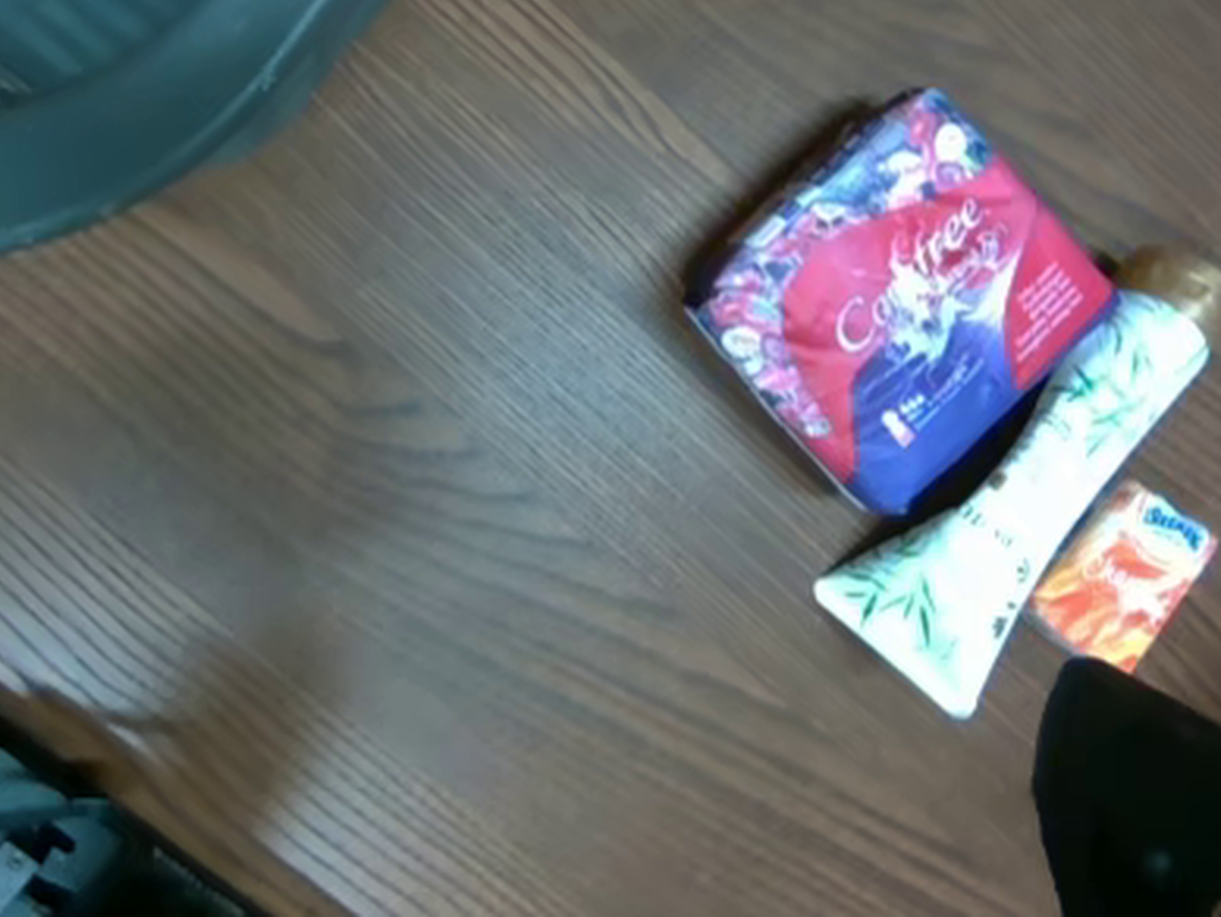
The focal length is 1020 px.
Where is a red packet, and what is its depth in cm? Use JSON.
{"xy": [1128, 569], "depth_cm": 41.9}
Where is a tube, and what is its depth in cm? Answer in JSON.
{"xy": [927, 598], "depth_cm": 40.8}
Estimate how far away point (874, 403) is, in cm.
38.0
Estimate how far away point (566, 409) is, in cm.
43.0
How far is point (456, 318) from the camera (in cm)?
42.4
